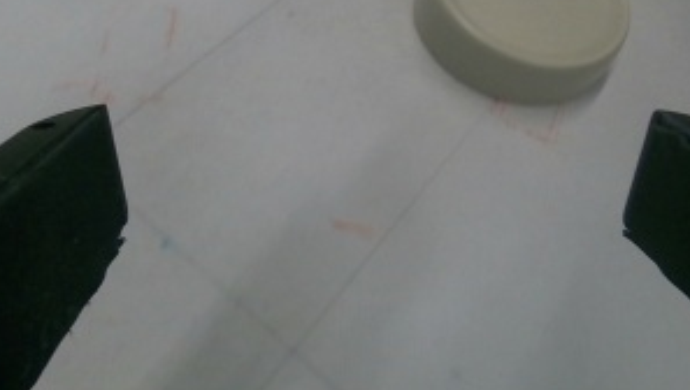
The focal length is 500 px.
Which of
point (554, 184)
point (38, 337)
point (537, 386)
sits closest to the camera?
point (38, 337)

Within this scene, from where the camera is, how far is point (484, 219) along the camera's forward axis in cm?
16.8

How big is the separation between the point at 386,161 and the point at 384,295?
1.82 inches

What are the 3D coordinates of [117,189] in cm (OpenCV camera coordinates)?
(-3.8, -0.1, 8.3)

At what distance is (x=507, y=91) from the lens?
185mm

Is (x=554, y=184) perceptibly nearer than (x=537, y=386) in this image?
No

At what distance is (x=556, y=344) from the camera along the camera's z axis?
0.154m

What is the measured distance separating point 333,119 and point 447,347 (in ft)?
0.273

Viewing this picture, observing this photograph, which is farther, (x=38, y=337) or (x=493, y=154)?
(x=493, y=154)

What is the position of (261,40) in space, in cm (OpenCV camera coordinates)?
(-3.2, -5.8, 18.7)

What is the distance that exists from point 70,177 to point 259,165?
0.307 feet

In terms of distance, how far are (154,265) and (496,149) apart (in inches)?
4.74

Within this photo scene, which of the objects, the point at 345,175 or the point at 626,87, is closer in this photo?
the point at 345,175

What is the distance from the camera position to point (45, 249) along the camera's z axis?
6.8 cm

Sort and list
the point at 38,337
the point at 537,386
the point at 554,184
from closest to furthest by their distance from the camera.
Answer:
1. the point at 38,337
2. the point at 537,386
3. the point at 554,184

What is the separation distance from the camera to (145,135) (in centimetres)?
16.4

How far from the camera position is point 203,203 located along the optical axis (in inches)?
6.17

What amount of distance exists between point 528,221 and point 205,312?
0.107 metres

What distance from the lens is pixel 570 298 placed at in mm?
161

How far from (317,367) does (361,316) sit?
1.9cm

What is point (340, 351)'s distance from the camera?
0.144 metres

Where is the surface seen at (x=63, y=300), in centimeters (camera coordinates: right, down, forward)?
(-4.0, 1.5, 7.2)

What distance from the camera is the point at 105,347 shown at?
0.136m
